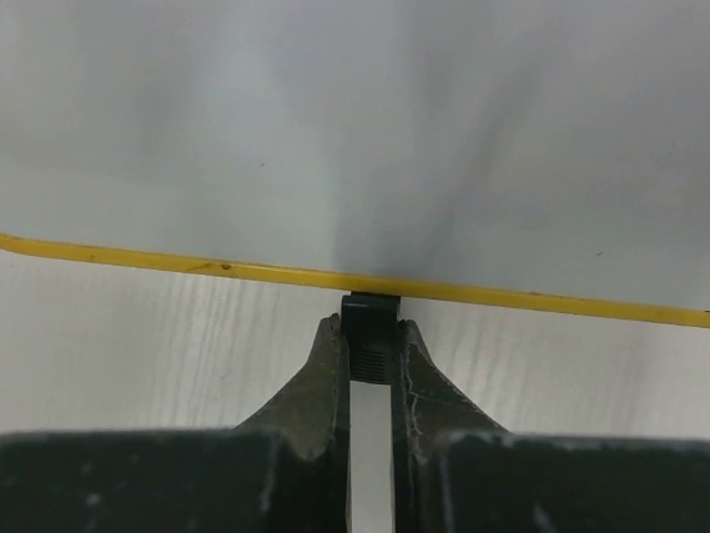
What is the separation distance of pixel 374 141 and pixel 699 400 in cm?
12.4

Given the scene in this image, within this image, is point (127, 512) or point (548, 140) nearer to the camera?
point (127, 512)

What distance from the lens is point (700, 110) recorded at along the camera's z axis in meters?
0.158

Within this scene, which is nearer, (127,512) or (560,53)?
(127,512)

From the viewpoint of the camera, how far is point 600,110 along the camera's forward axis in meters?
0.159

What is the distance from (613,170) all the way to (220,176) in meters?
0.117

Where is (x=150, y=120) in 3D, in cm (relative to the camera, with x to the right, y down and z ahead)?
(-6.0, -4.3, 16.3)

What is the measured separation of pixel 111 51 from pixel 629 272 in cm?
16.8

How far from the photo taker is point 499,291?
15.8 centimetres

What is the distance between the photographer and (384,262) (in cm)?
15.9

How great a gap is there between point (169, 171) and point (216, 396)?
0.068m

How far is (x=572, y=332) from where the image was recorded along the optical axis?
157mm

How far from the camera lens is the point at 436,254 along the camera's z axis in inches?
6.26

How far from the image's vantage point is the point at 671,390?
0.156 meters

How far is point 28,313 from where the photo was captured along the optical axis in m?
0.162

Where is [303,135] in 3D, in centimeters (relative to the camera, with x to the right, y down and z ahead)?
(-1.5, -3.9, 16.1)

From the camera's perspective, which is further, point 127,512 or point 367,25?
point 367,25

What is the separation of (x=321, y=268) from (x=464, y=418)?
0.283ft

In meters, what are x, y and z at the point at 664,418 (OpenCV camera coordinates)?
(0.093, 0.045, 0.156)

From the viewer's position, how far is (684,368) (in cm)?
15.6

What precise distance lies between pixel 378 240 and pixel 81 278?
0.088m
